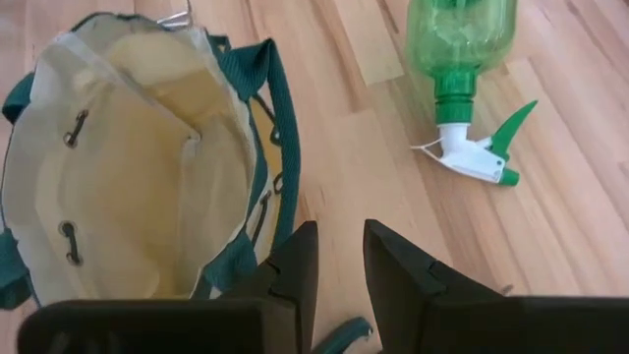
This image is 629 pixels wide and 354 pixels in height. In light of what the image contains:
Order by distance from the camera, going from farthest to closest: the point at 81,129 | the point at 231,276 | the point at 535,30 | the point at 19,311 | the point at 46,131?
the point at 535,30
the point at 19,311
the point at 81,129
the point at 46,131
the point at 231,276

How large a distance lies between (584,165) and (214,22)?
39.9 cm

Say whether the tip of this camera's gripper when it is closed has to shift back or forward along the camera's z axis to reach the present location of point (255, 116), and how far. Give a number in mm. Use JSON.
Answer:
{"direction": "forward", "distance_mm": 72}

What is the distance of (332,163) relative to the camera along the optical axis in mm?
302

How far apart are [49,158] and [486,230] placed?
1.043 ft

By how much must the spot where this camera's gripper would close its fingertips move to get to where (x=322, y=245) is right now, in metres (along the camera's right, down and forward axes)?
(-0.001, 0.041, 0.172)

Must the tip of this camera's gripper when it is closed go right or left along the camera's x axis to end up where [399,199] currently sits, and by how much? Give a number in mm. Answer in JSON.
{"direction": "right", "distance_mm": 68}

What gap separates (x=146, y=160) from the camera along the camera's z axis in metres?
0.259

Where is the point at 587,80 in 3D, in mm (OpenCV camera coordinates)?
(262, -92, 300)

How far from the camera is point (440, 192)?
28.5 cm

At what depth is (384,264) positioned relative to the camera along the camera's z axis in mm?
85

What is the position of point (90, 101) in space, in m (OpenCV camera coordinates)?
(-0.143, -0.049, 0.205)

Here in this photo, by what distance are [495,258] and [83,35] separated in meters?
0.333

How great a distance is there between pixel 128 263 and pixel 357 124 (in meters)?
0.223

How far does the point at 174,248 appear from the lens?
11.21 inches

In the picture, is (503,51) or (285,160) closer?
(285,160)

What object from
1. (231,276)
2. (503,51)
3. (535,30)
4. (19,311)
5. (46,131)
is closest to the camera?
(231,276)

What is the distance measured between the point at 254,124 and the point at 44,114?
0.396 ft

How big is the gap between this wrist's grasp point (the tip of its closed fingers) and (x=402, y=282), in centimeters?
3.7

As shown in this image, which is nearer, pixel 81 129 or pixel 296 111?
pixel 81 129

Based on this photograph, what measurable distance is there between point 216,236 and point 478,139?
25.7cm

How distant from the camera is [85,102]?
20.1 centimetres

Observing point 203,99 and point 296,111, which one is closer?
point 203,99

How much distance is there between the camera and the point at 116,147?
0.228 m

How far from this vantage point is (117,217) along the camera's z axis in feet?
0.727

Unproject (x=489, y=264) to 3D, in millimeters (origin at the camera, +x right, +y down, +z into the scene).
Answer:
(148, 72, 264)

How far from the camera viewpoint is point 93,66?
0.644 feet
